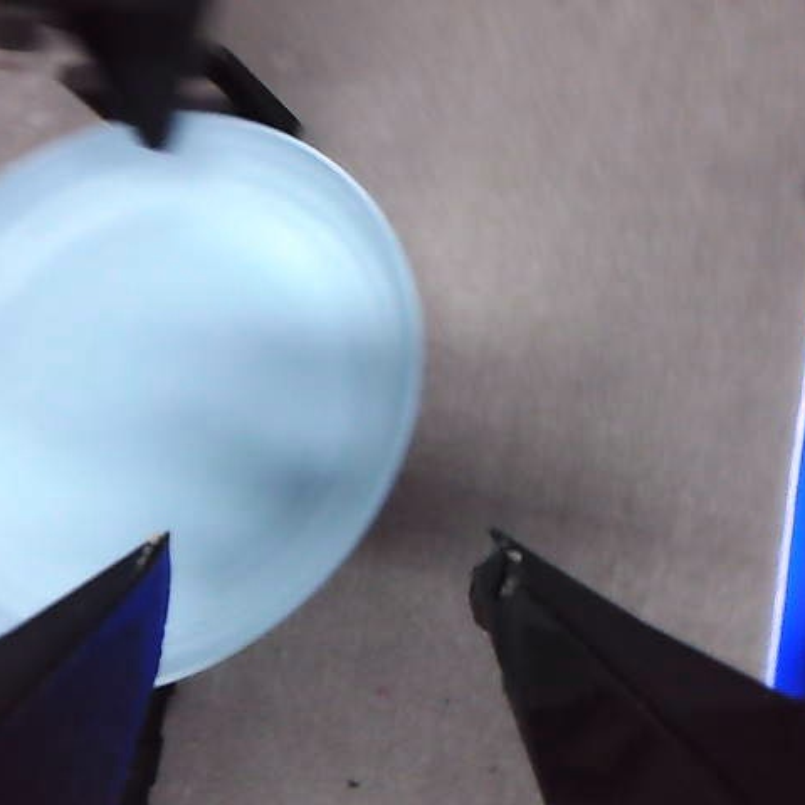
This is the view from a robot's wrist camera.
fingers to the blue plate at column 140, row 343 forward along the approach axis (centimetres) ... 17
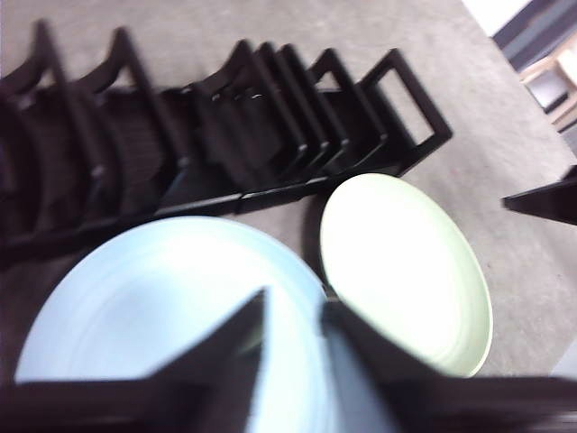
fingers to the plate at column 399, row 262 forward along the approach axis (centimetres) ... 25
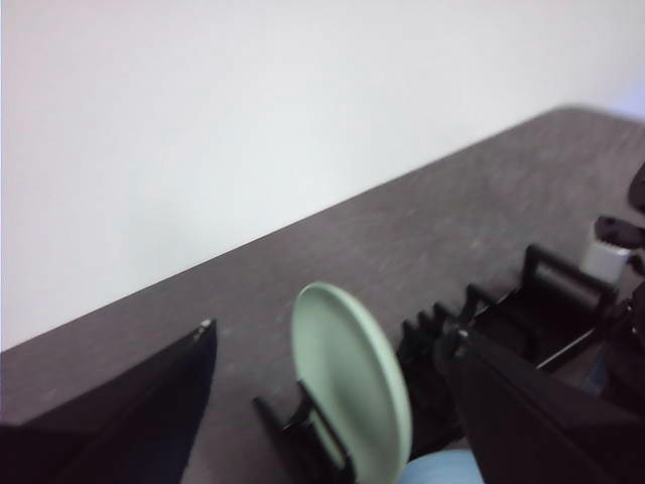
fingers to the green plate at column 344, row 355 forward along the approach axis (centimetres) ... 28
